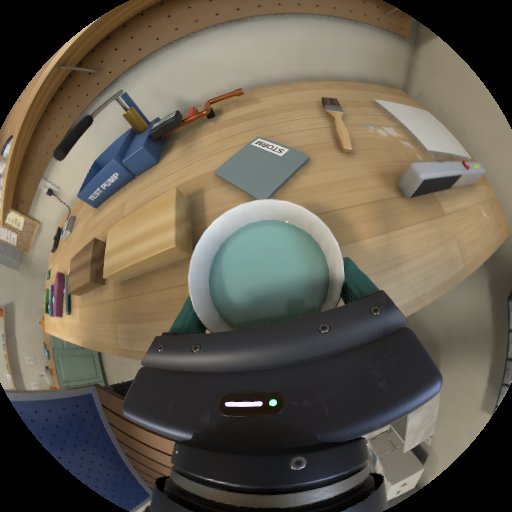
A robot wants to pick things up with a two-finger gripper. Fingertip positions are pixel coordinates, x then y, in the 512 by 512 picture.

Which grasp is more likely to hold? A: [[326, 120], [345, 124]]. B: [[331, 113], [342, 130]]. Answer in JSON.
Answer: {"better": "A", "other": "too_narrow"}

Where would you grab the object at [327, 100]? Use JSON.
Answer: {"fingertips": [[318, 119], [354, 123]]}

